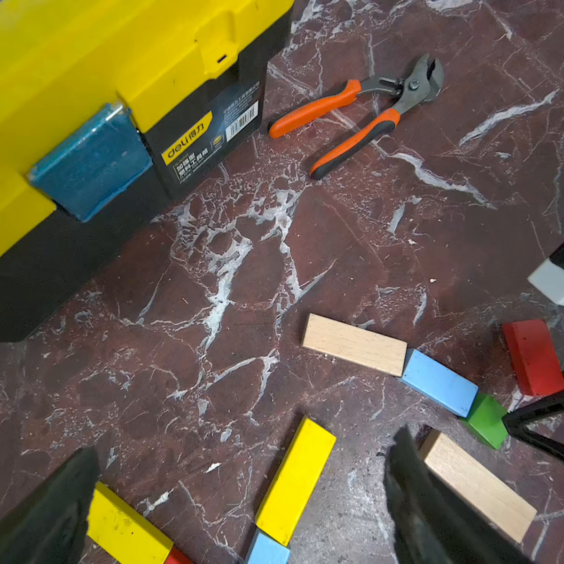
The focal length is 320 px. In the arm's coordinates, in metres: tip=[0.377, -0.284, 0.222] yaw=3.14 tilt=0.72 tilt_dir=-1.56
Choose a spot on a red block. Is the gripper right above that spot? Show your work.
Red block: at (536, 363)
Going straight down, the gripper lands at: (242, 396)
Gap right in the image ≈ 0.257 m
Gap up in the image ≈ 0.027 m
Image right, in the arm's axes = (cos(yaw), sin(yaw)) = (cos(3.14), sin(3.14)) = (-1.000, 0.002)
Image up, in the arm's axes = (-sin(yaw), cos(yaw)) = (-0.002, -1.000)
Move = gap right · image right + gap up · image up = 0.257 · (-1.000, 0.002) + 0.027 · (-0.002, -1.000) = (-0.257, -0.026) m
Target = tip + move = (0.377, -0.284) + (-0.257, -0.026) = (0.120, -0.310) m
Distance to move = √((-0.257)² + (-0.026)²) = 0.258 m
Lined up (within 0.02 m)? 0.258 ≥ 0.02, so no
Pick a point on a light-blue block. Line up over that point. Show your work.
Light-blue block: at (429, 377)
Going straight down, the gripper lands at: (242, 396)
Gap right in the image ≈ 0.165 m
Gap up in the image ≈ 0.016 m
Image right, in the arm's axes = (cos(yaw), sin(yaw)) = (cos(3.14), sin(3.14)) = (-1.000, 0.002)
Image up, in the arm's axes = (-sin(yaw), cos(yaw)) = (-0.002, -1.000)
Move = gap right · image right + gap up · image up = 0.165 · (-1.000, 0.002) + 0.016 · (-0.002, -1.000) = (-0.165, -0.016) m
Target = tip + move = (0.377, -0.284) + (-0.165, -0.016) = (0.212, -0.300) m
Distance to move = √((-0.165)² + (-0.016)²) = 0.166 m
Lined up to begin with (within 0.02 m)? 0.166 ≥ 0.02, so no
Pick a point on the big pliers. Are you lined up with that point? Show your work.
Big pliers: at (416, 89)
Going straight down, the gripper lands at: (242, 396)
Gap right in the image ≈ 0.189 m
Gap up in the image ≈ 0.294 m
Image right, in the arm's axes = (cos(yaw), sin(yaw)) = (cos(3.14), sin(3.14)) = (-1.000, 0.002)
Image up, in the arm's axes = (-sin(yaw), cos(yaw)) = (-0.002, -1.000)
Move = gap right · image right + gap up · image up = 0.189 · (-1.000, 0.002) + 0.294 · (-0.002, -1.000) = (-0.190, -0.294) m
Target = tip + move = (0.377, -0.284) + (-0.190, -0.294) = (0.187, -0.578) m
Distance to move = √((-0.190)² + (-0.294)²) = 0.350 m
Lined up (within 0.02 m)? 0.350 ≥ 0.02, so no
